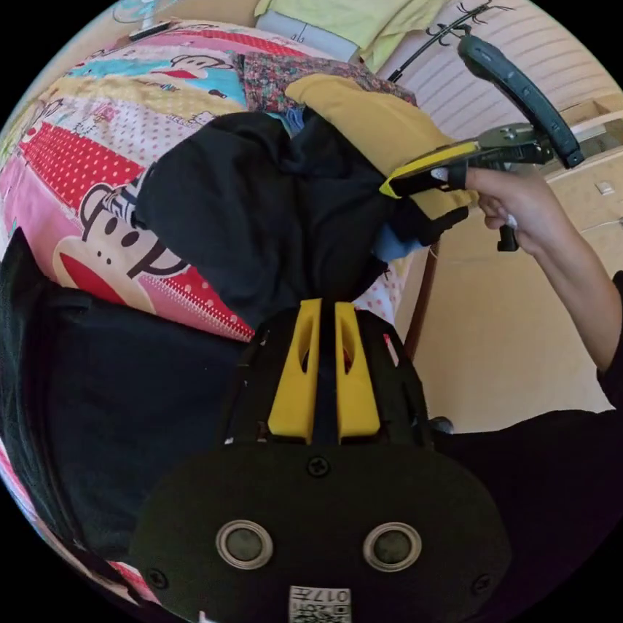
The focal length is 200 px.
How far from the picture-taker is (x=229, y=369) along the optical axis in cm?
24.1

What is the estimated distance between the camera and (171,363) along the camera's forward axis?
22.2cm

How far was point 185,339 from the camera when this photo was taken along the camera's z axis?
0.747 ft

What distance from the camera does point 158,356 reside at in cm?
21.5

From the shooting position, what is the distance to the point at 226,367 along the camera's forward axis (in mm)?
241

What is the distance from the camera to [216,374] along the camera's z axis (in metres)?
0.24

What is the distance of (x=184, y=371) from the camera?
0.23 meters

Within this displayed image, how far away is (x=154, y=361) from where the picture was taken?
213 mm

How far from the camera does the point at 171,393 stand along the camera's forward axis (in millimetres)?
218
